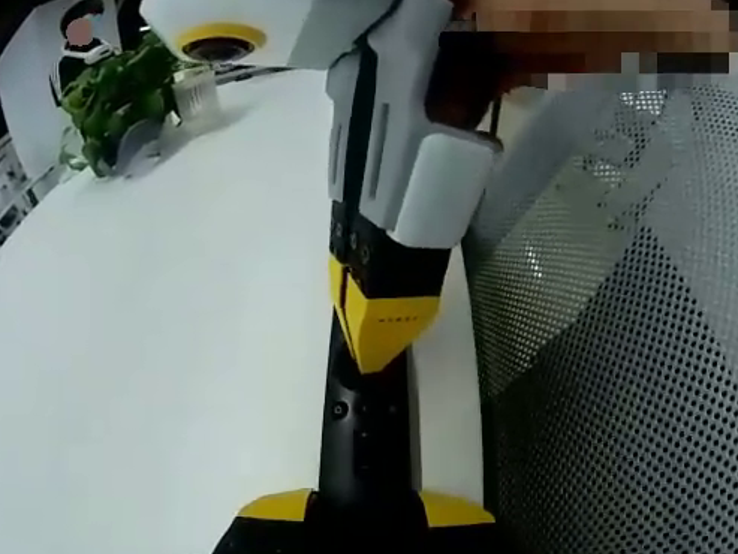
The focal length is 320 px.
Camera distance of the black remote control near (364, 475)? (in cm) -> 10cm.
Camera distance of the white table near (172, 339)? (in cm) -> 17cm.
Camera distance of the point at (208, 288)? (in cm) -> 20cm.
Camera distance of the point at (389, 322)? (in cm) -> 11cm.
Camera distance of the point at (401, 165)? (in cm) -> 7cm.
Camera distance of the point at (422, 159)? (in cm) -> 7cm.
